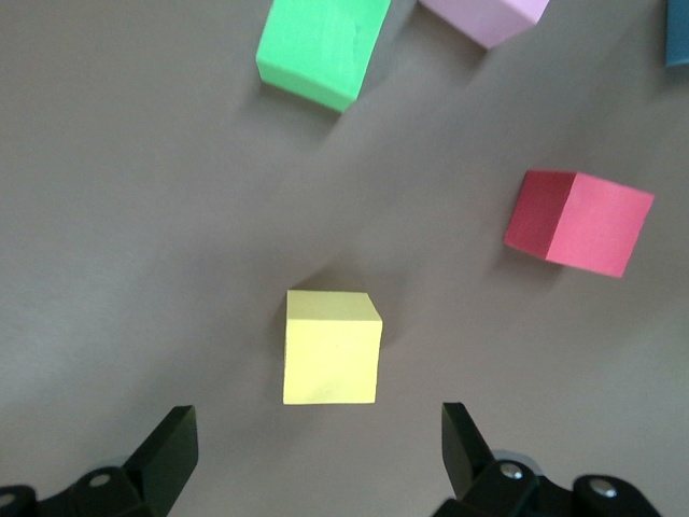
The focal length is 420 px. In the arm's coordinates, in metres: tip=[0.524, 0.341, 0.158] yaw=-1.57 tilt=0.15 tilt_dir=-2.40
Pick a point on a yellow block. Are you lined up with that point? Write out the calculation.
Yellow block: at (332, 347)
Spot straight below the gripper: (311, 315)
Error right in the image ≈ 0.013 m
Error up in the image ≈ -0.019 m
Image right, in the arm's axes = (cos(yaw), sin(yaw)) = (cos(-1.57), sin(-1.57)) = (0.001, -1.000)
Image up, in the arm's axes = (-sin(yaw), cos(yaw)) = (1.000, 0.001)
Move = error right × image right + error up × image up = 0.013 × (0.001, -1.000) + (-0.019) × (1.000, 0.001) = (-0.019, -0.013) m
Goal = tip + move = (0.524, 0.341) + (-0.019, -0.013) = (0.505, 0.328) m
Length of the move = √((-0.019)² + (-0.013)²) = 0.023 m
Lined up (within 0.02 m)? 0.023 ≥ 0.02, so no
